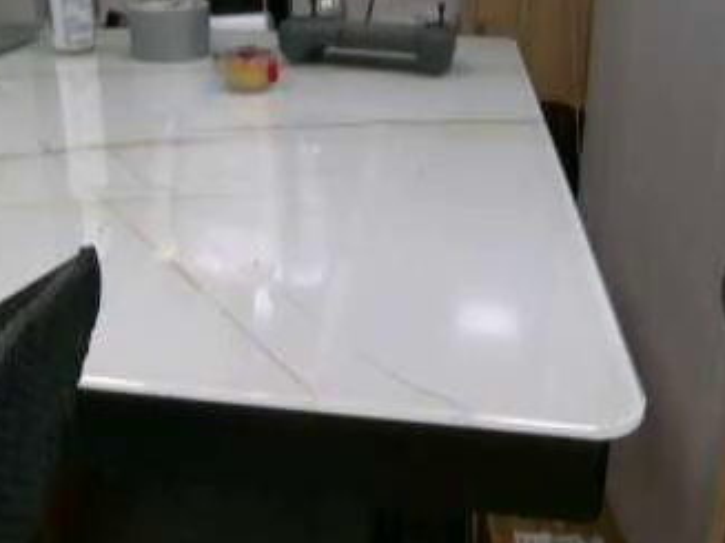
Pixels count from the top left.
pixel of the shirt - not in frame
camera depth of the surface at 282,360 - 0.337 m
glossy white table pixel - 295,260
the surface at 27,251 depth - 0.429 m
